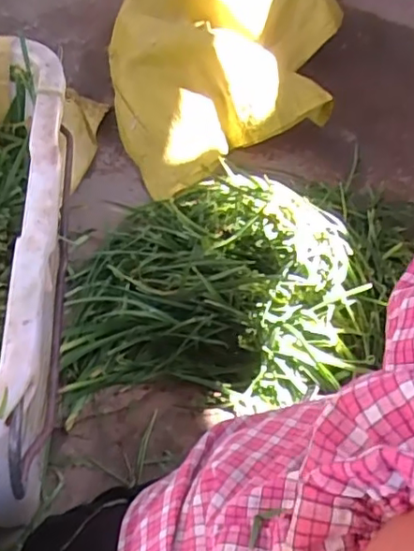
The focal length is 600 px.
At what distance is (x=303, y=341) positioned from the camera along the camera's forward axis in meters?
0.79

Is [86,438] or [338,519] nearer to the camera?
[338,519]

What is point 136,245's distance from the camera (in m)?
0.91

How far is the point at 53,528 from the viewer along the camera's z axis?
585 mm

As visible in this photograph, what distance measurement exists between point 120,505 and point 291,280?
35.9 cm

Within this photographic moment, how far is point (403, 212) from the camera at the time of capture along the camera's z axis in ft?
3.34

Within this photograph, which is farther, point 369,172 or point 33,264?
point 369,172

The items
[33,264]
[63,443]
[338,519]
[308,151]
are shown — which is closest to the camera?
[338,519]

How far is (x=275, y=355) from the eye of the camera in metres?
0.78

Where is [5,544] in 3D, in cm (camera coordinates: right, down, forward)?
(-23.0, 30.8, 69.3)

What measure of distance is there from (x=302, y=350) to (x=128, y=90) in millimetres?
526

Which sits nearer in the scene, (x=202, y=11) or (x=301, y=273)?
(x=301, y=273)

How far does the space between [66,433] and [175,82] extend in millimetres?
584

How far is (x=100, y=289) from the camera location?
0.83 meters

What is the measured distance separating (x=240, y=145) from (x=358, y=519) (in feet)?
2.94

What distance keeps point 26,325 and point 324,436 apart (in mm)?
264

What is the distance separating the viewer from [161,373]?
81.8cm

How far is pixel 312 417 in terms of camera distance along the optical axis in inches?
16.26

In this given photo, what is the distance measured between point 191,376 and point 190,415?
0.05 meters

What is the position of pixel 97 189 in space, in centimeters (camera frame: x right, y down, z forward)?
(-18.4, -14.5, 101.3)

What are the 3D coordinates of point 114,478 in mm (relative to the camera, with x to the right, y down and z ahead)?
(-115, 253, 755)

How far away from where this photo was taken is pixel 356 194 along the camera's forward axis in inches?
41.15

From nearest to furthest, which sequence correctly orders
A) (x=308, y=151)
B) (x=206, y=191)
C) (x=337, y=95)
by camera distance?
(x=206, y=191), (x=308, y=151), (x=337, y=95)
